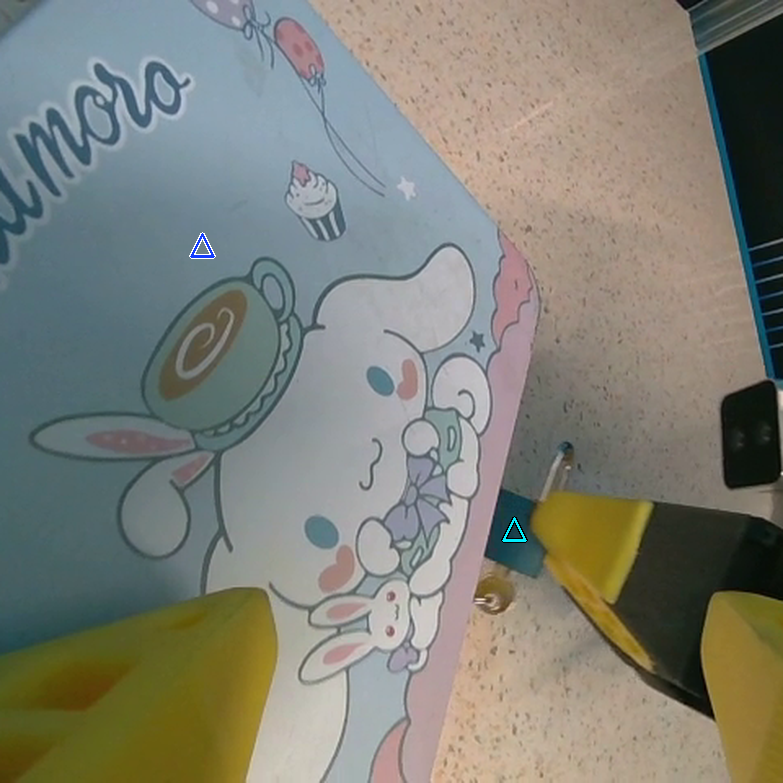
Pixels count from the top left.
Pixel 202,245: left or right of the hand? Looks like left.
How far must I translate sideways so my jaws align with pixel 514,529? Estimate: 9 millimetres right.
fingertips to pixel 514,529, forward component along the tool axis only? Looks like 105 millimetres.
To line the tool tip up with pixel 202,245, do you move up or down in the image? Direction: up.
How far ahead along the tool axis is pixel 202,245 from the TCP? Around 41 millimetres to go.
